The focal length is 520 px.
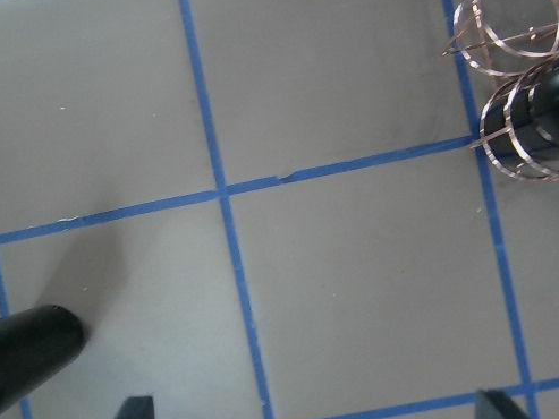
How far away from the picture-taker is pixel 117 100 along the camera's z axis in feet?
1.669

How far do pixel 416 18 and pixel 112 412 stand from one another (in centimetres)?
48.0

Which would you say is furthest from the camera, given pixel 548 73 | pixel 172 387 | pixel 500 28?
pixel 172 387

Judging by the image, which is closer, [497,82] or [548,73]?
[548,73]

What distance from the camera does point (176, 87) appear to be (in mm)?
504

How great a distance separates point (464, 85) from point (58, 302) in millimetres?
444

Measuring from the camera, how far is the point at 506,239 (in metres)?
0.488

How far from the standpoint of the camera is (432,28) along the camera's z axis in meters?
0.487

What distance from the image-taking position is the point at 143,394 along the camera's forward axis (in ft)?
1.691

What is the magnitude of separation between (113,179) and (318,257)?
8.37 inches

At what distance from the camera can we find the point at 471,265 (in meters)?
0.491

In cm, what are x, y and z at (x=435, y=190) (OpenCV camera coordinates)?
(14.6, -1.8, 49.1)

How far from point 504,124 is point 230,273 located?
0.899ft

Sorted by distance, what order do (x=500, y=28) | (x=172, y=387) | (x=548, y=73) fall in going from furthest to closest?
(x=172, y=387) → (x=500, y=28) → (x=548, y=73)

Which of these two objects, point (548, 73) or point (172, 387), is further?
point (172, 387)

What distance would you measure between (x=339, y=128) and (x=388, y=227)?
104 millimetres

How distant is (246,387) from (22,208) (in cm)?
28.3

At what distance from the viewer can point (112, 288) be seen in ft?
1.687

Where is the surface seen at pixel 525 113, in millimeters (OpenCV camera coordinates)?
(170, -66, 362)

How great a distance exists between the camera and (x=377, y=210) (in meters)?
0.495

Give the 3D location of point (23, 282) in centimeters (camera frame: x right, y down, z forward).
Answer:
(-25.5, 7.3, 52.0)

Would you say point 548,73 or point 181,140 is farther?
point 181,140

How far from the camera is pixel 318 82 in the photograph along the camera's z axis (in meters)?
0.495
